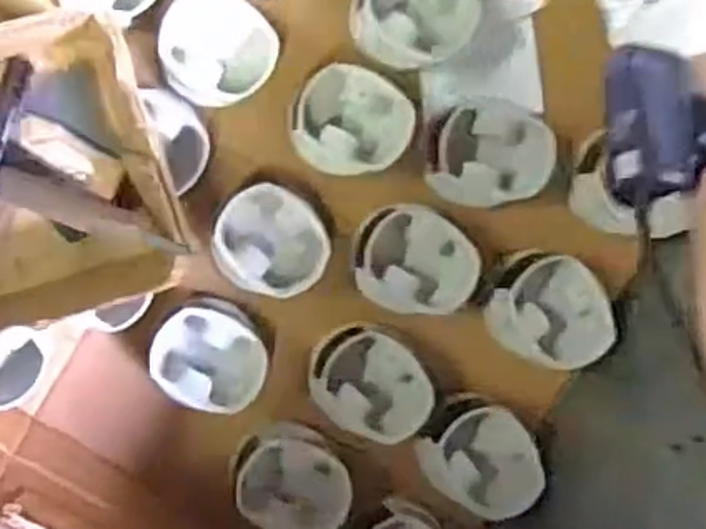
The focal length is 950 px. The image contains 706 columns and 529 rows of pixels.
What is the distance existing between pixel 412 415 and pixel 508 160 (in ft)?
0.635

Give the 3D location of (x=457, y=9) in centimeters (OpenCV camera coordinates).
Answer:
(6.8, -17.3, 65.4)

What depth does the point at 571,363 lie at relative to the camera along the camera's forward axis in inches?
27.02

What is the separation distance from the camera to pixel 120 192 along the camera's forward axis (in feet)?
1.912

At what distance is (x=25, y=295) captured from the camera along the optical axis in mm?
608

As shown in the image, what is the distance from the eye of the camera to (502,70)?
27.39 inches

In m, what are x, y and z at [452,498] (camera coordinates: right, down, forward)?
(0.065, 0.162, 0.693)

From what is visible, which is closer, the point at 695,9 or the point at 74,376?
the point at 695,9

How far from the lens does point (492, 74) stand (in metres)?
0.699

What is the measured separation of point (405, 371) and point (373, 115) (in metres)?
0.176

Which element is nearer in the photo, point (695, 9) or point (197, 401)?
point (695, 9)

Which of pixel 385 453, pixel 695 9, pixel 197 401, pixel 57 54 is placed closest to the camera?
pixel 695 9

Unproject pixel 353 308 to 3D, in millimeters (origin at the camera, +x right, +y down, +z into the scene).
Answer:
(-1, 32, 698)

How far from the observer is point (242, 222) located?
2.150ft

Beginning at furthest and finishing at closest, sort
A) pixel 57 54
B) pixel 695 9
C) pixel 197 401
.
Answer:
pixel 197 401 → pixel 57 54 → pixel 695 9

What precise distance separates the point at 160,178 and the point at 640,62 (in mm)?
246

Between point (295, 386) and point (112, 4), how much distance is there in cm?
30.2

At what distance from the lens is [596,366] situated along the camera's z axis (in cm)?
69.0

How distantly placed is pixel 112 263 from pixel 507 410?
0.963 feet

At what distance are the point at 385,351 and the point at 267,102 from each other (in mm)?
192

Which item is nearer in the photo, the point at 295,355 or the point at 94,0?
the point at 94,0

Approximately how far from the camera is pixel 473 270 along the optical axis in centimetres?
65.3

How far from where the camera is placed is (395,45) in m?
0.643
